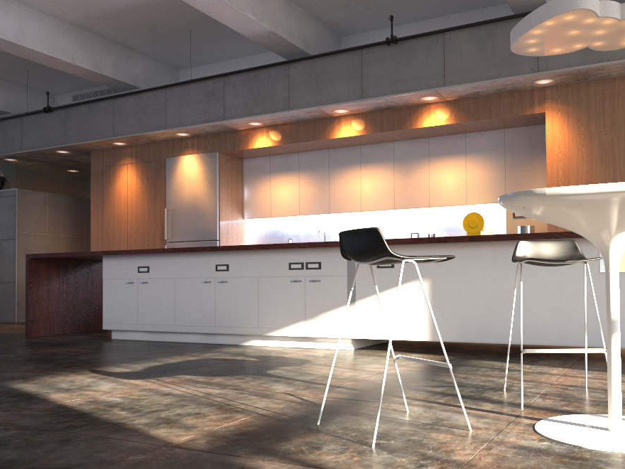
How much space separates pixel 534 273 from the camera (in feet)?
15.5

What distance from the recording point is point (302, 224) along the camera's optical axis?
30.2ft

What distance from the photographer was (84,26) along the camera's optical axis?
8572 mm

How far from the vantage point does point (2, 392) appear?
367cm

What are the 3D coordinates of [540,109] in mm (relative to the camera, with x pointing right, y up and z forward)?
(2501, 1372, 6835)

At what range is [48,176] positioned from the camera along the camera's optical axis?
11198mm

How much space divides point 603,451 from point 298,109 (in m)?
6.25

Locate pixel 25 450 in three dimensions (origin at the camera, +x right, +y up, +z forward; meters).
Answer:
(-1.06, -0.80, 2.37)

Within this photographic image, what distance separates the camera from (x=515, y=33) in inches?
211

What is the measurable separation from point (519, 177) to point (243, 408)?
17.8 feet

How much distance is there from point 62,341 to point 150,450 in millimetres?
4957

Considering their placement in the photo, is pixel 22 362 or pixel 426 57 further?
pixel 426 57

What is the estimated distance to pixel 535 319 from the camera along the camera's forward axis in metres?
4.70

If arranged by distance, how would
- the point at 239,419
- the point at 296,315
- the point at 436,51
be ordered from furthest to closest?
the point at 436,51, the point at 296,315, the point at 239,419

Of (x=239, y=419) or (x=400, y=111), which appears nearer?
(x=239, y=419)

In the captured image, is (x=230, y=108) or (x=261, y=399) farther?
(x=230, y=108)

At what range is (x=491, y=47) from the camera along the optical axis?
6654 millimetres

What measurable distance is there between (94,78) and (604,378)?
7843 millimetres

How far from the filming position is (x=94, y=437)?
8.38 ft

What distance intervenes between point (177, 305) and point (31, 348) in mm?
1388

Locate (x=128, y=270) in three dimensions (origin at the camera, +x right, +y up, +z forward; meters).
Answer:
(-1.97, -0.39, 6.87)

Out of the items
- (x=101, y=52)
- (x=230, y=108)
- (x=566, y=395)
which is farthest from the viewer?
(x=101, y=52)

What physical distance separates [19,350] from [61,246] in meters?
5.45
